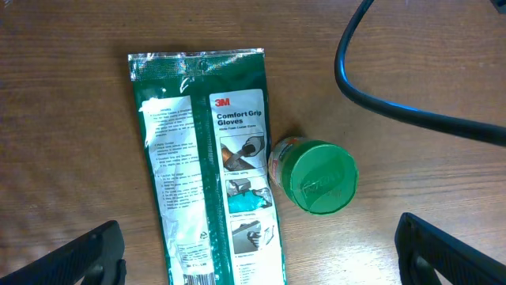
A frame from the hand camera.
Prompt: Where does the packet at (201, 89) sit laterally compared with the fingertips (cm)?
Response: Left by 5.5 cm

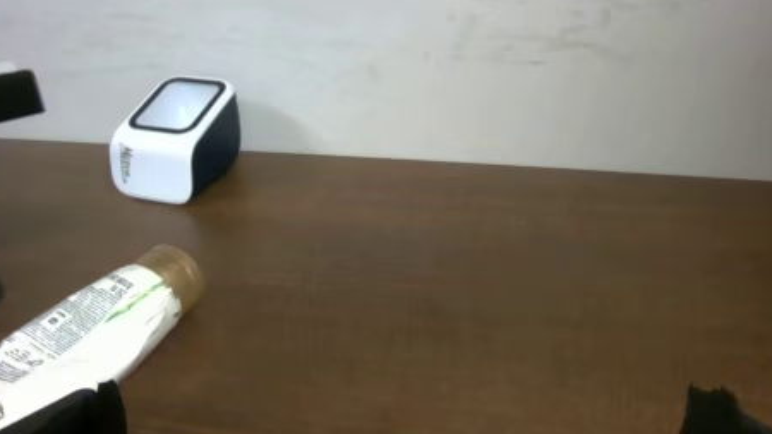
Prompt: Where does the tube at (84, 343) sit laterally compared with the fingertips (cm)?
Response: Left by 16.6 cm

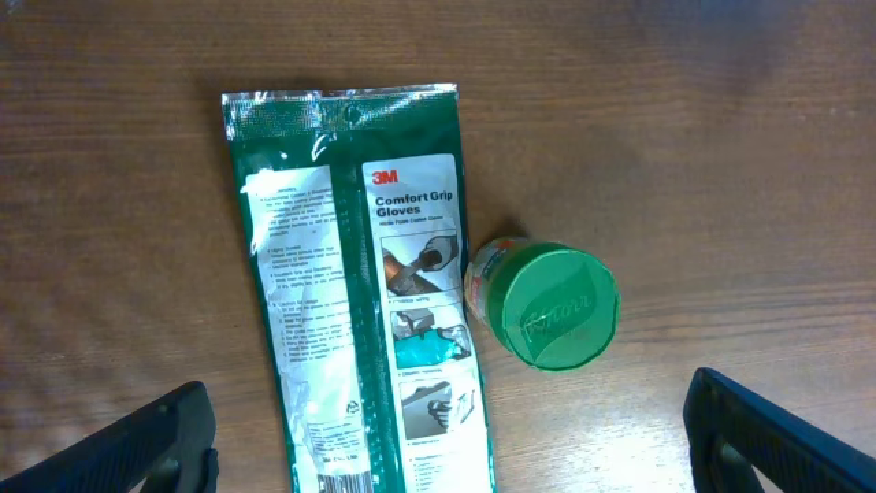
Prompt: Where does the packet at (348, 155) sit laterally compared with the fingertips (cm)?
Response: Left by 5.5 cm

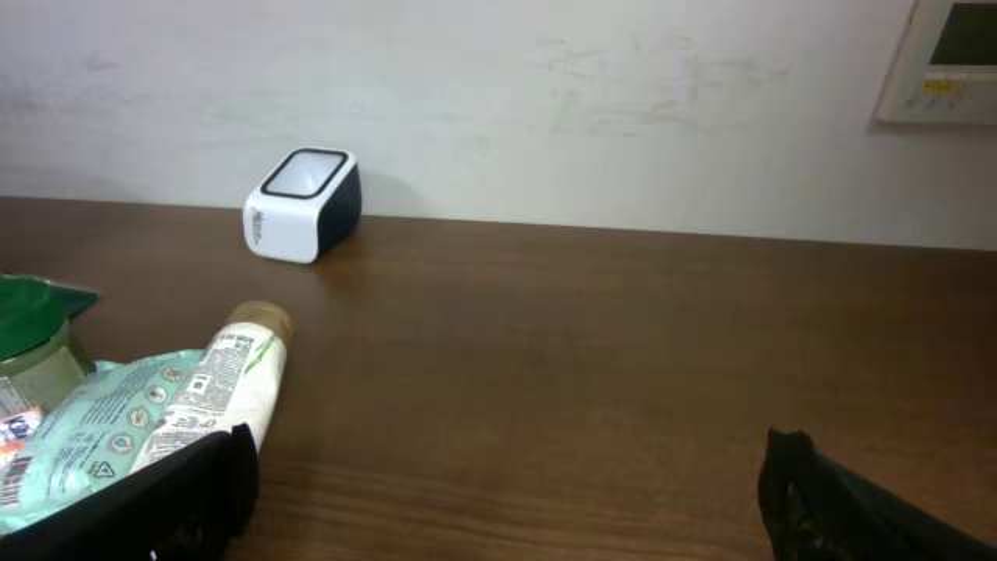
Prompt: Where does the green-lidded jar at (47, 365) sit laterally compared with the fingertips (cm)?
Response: Left by 27.5 cm

